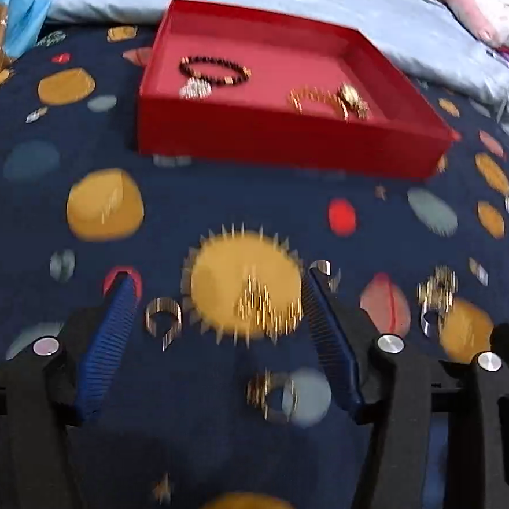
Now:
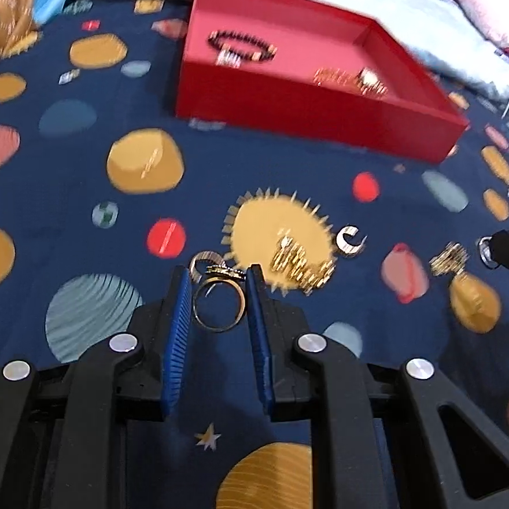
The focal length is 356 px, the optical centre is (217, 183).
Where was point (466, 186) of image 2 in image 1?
[456, 203]
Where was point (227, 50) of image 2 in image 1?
[196, 78]
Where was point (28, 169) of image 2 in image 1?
out of view
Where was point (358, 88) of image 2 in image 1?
[337, 107]
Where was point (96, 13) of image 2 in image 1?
[69, 45]
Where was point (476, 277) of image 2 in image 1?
[466, 301]
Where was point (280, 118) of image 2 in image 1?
[247, 148]
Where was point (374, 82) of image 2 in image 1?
[355, 98]
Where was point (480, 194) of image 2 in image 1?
[473, 209]
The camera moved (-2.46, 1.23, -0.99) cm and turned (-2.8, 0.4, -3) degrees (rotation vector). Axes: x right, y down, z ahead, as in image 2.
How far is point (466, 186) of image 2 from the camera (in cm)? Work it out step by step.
Match in image 1: (456, 203)
Lens distortion: too large to triangulate
Depth: about 26.8 cm
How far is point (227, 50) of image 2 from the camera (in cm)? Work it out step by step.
Match in image 1: (196, 78)
Lens distortion: too large to triangulate
Depth: about 32.9 cm
